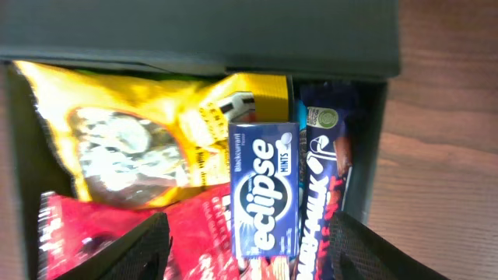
does the gripper's pointing line pass within 2 cm of the dark blue bar near (323, 179) no
Distance from the jaw tips to the dark blue bar near (323, 179) along the approach axis, in centimeters? Still 4.0 cm.
